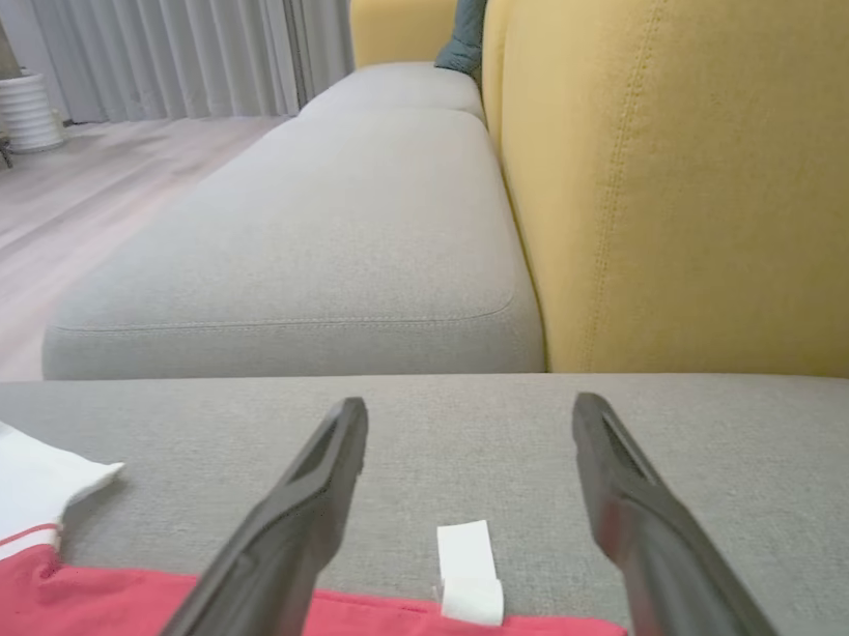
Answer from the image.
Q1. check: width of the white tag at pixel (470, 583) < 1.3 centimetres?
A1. nope

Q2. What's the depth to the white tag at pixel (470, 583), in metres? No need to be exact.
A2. 0.23 metres

